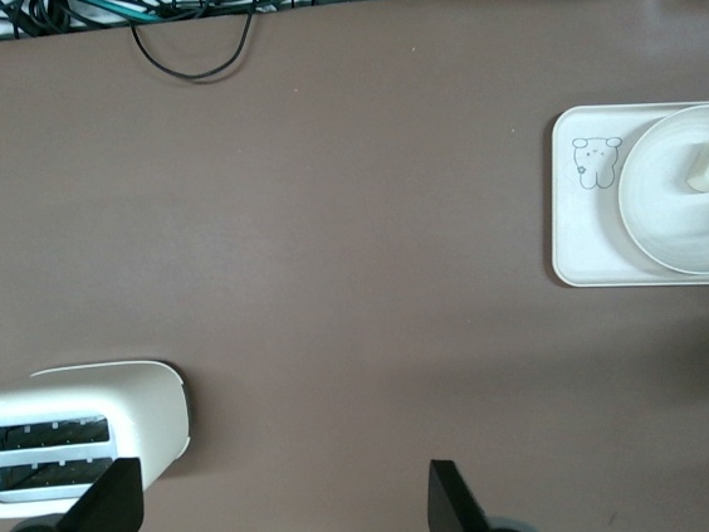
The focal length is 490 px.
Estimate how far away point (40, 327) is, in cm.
65.1
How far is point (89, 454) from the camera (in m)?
0.512
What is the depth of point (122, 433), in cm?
49.9
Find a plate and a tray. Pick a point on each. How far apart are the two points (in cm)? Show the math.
Plate: at (664, 211), depth ≈ 59.8 cm
Tray: at (582, 238), depth ≈ 60.5 cm
Gap in the image plane ≈ 10.3 cm
Depth gap = 60.5 - 59.8 = 0.7 cm
Distance = √(gap in the image plane² + depth gap²) = √(10.3² + 0.7²) = 10.3 cm
